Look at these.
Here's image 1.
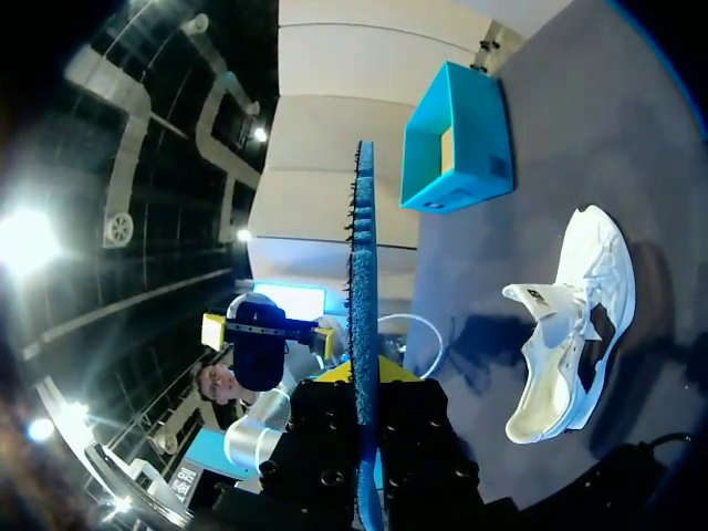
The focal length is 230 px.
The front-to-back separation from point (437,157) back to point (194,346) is 3.00 m.
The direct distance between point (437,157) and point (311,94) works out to 1.93 m.
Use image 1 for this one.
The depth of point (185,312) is 3.47 m.
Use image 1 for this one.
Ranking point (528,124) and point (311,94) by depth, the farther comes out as point (311,94).
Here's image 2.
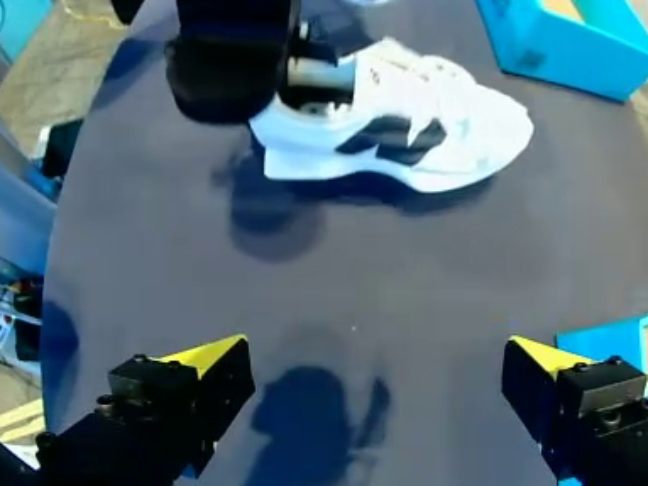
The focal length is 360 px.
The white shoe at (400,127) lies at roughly 0.28 m from the camera.
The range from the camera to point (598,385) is 0.06 m.
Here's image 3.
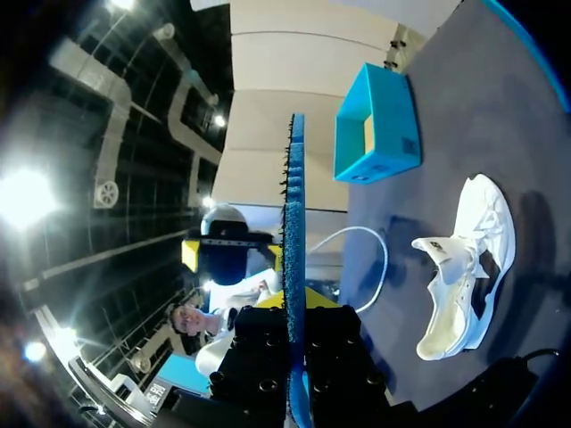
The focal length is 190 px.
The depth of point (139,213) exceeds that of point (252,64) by 1.46 m.
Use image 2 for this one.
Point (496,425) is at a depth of 0.33 m.
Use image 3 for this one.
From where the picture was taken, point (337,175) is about 0.73 m away.
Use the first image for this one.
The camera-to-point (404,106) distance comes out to 1.85 m.
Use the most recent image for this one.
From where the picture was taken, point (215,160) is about 5.16 m away.
